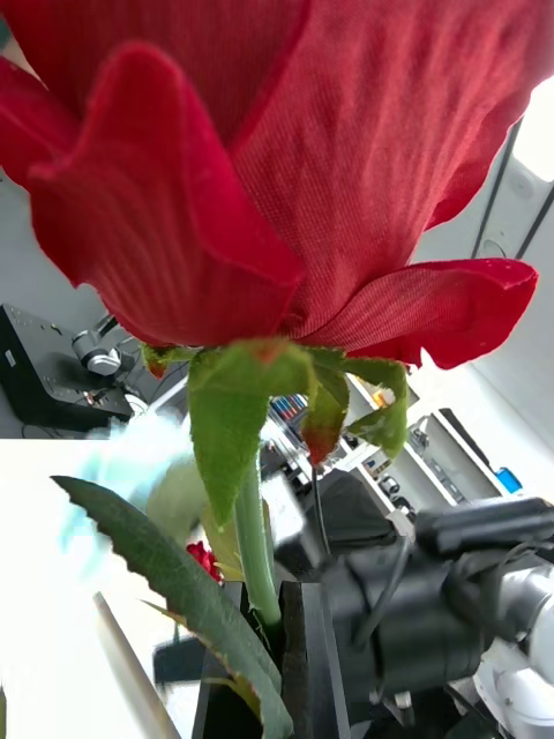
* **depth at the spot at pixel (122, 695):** 52.0 cm.
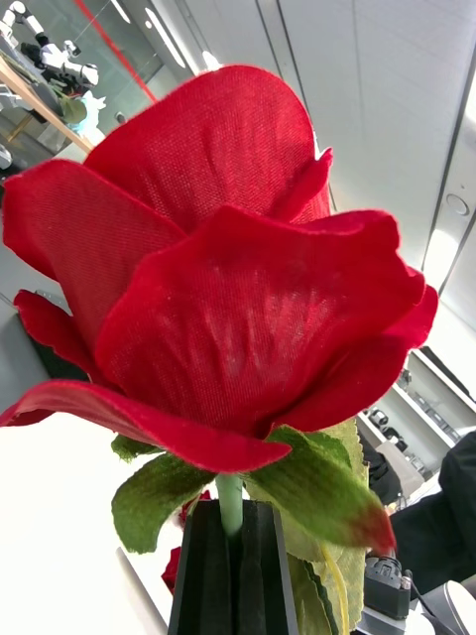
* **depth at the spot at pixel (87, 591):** 48.8 cm.
